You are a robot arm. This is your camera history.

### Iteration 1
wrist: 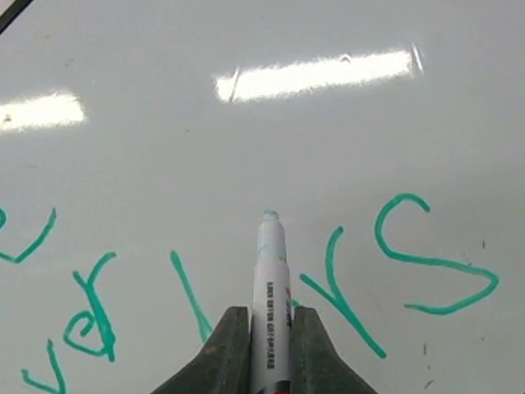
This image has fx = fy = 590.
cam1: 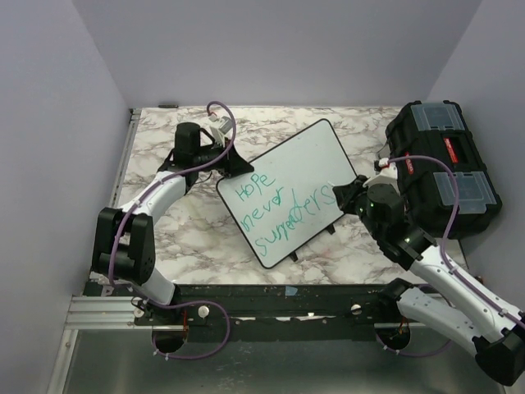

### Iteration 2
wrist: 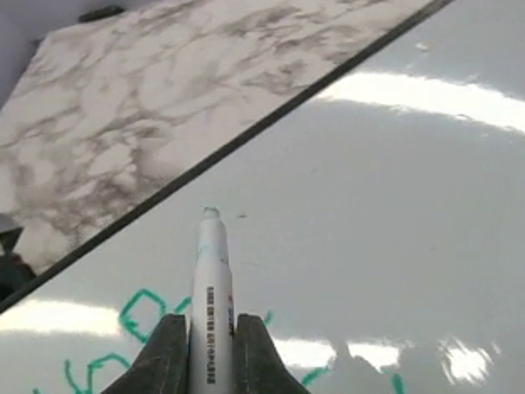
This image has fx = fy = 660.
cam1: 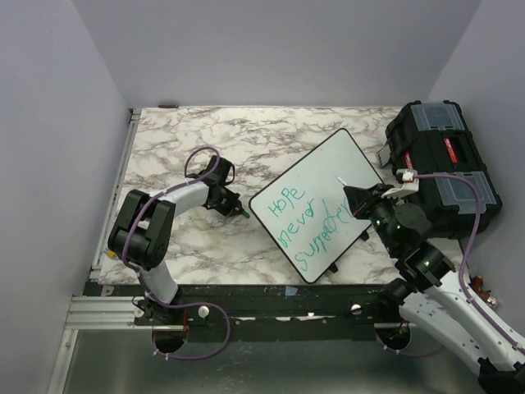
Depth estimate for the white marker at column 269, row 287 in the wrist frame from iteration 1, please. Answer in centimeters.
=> 14.6 centimetres
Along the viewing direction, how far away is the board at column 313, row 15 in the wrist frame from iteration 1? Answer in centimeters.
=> 25.7 centimetres
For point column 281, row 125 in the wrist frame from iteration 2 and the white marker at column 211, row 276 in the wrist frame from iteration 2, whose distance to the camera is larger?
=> Point column 281, row 125 in the wrist frame from iteration 2
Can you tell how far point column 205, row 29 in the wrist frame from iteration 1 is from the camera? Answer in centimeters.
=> 26.8 centimetres
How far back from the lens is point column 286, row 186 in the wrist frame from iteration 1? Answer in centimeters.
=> 26.8 centimetres
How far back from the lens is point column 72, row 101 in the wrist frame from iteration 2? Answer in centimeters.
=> 79.8 centimetres
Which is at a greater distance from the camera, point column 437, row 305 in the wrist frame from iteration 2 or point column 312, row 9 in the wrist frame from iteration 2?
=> Point column 312, row 9 in the wrist frame from iteration 2
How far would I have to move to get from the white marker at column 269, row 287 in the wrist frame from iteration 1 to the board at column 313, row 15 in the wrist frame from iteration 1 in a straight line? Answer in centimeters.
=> 15.0 centimetres
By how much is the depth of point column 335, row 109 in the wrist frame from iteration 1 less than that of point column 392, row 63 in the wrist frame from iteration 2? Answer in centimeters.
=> 6.1 centimetres
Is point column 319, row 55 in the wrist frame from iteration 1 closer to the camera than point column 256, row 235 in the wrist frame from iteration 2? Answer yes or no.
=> Yes
